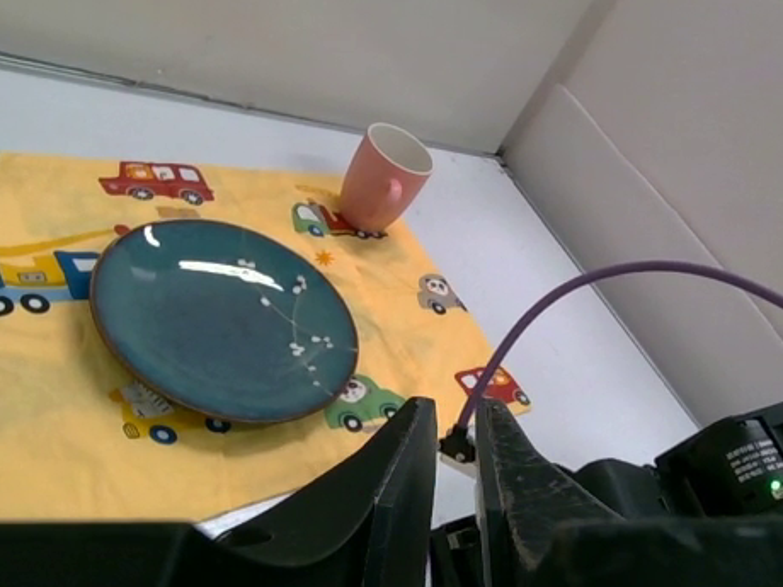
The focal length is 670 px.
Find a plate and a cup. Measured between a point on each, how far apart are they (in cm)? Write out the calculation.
Plate: at (222, 319), depth ≈ 54.9 cm
Cup: at (388, 174), depth ≈ 69.1 cm
Difference in the image plane ≈ 19.4 cm
Depth difference = 69.1 - 54.9 = 14.2 cm
Distance = √(difference in the image plane² + depth difference²) = √(19.4² + 14.2²) = 24.0 cm
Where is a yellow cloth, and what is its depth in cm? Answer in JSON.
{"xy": [51, 441], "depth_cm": 41.8}
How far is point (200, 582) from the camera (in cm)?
3.5
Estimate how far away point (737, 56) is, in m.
0.87
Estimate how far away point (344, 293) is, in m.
0.66
